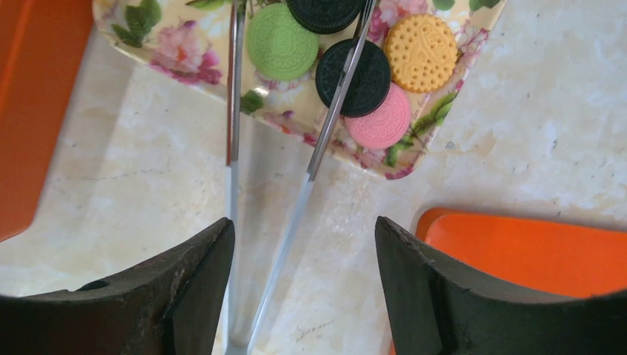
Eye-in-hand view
To keep the orange cookie at (421,47) in view, which half of the photo should you cover, the right or left?
A) left
B) right

A) left

Suppose you trimmed away the left half of the picture. Would most of the flowered tray at (171,32) remain?
A) yes
B) no

B) no

